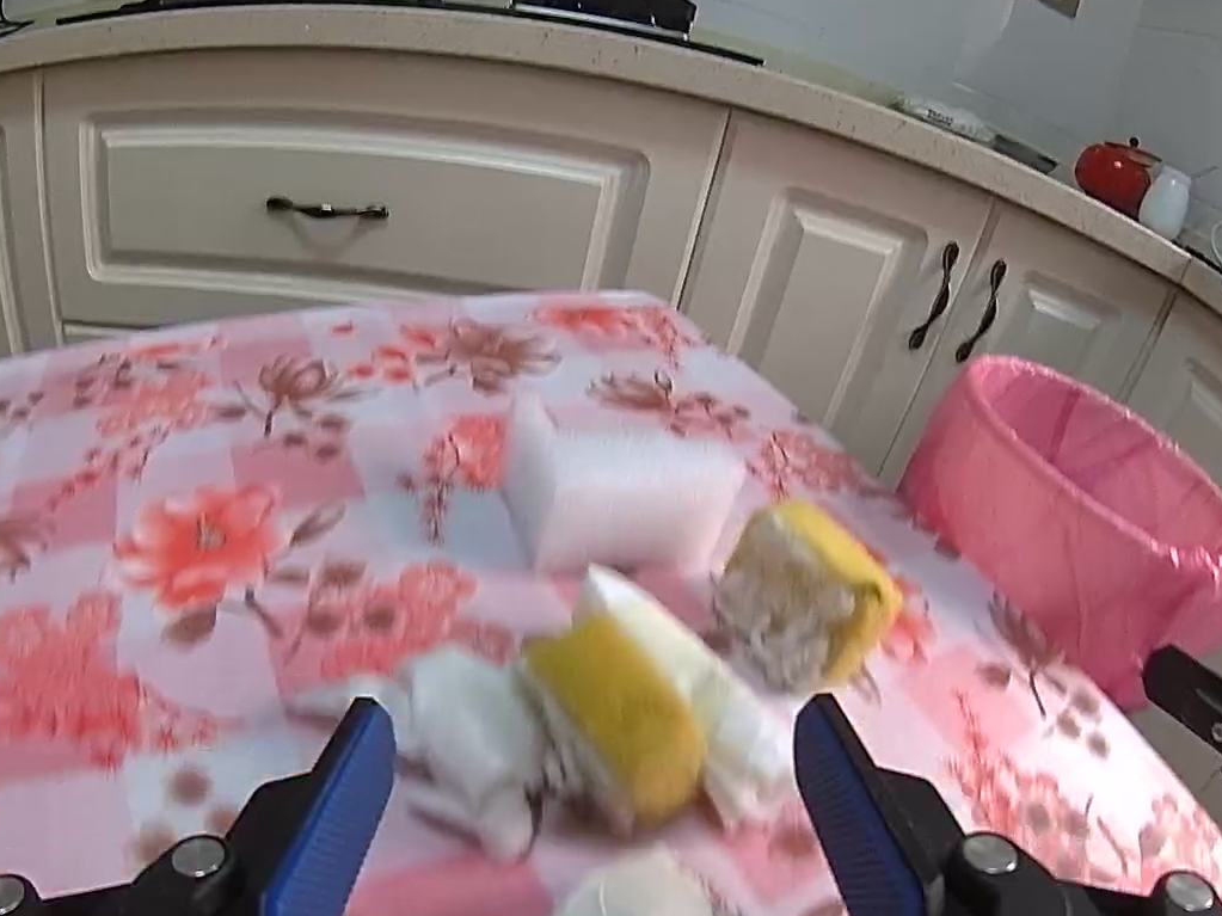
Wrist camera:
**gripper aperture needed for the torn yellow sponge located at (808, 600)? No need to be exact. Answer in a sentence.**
The width of the torn yellow sponge located at (808, 600) is 7 centimetres.

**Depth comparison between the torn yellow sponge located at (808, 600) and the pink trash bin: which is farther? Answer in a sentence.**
Out of the torn yellow sponge located at (808, 600) and the pink trash bin, the one further from the camera is the pink trash bin.

